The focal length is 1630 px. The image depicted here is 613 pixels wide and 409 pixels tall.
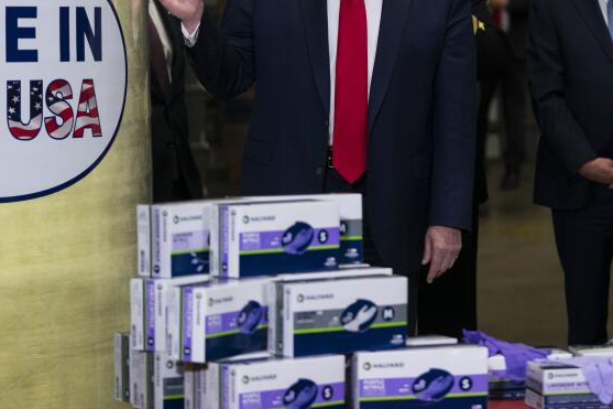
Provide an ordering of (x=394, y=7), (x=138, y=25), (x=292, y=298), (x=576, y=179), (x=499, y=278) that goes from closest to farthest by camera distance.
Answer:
(x=292, y=298) → (x=138, y=25) → (x=394, y=7) → (x=576, y=179) → (x=499, y=278)

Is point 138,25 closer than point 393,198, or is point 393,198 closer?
point 138,25

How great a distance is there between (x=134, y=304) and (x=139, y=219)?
147 millimetres

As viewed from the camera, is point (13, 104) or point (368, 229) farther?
point (368, 229)

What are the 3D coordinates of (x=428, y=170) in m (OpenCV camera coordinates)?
(0.28, -0.08, 3.70)

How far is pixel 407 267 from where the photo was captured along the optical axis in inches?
146

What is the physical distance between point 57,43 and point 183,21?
1.81 feet

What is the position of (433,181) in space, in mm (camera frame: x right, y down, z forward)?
(284, -52, 3638)

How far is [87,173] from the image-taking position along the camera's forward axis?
2.86m

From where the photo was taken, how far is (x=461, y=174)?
11.8ft

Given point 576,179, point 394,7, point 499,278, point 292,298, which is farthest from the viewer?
point 499,278

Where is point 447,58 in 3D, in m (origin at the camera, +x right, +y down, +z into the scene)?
(0.32, -0.33, 3.66)

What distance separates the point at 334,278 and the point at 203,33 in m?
0.93

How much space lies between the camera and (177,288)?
99.7 inches

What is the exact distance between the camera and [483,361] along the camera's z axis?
2.64 metres

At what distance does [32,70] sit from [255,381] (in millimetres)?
675

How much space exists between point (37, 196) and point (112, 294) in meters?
0.27

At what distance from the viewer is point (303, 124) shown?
11.9 feet

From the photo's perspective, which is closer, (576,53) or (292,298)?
(292,298)

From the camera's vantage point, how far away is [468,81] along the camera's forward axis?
145 inches

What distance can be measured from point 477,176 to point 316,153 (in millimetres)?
1502

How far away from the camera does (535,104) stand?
15.7 feet

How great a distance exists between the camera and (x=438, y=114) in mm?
3647
